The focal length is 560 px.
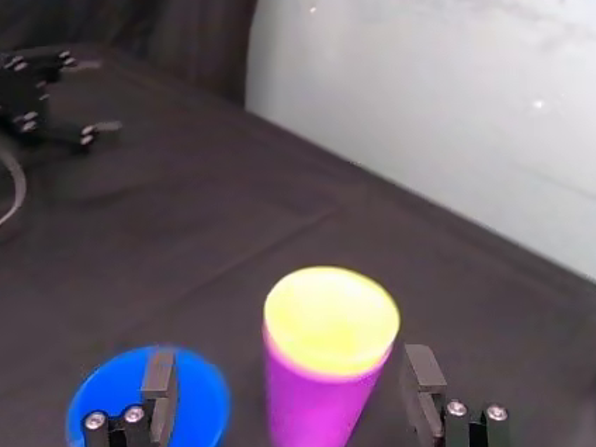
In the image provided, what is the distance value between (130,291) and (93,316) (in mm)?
34

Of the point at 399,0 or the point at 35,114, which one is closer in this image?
the point at 35,114

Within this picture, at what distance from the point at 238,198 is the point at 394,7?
1.492ft

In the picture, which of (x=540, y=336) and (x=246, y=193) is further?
(x=246, y=193)

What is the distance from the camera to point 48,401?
31.6 cm

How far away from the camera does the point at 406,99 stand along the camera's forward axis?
0.849 metres

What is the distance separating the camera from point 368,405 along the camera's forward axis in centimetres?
34.7

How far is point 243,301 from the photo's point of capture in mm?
409

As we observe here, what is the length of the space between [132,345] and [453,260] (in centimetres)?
27.4

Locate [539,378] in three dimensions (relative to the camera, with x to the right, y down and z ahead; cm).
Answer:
(15.9, 10.3, 38.5)

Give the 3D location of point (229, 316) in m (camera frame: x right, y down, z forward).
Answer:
(-0.049, 0.066, 0.395)

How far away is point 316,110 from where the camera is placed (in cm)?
98.4

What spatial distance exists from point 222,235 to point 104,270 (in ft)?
0.344

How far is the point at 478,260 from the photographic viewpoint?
48.9cm

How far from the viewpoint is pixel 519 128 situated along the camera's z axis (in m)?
0.746

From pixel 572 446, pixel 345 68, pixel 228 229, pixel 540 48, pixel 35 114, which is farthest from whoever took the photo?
pixel 345 68

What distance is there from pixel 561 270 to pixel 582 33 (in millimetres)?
326

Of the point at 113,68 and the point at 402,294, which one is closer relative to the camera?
the point at 402,294

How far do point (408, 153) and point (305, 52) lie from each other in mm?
257

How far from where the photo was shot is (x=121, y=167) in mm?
549

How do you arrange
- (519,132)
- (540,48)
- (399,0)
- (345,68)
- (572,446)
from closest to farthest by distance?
(572,446), (540,48), (519,132), (399,0), (345,68)

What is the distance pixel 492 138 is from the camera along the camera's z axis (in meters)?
0.778

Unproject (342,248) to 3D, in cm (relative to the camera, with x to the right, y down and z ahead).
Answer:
(3.7, 2.1, 48.1)
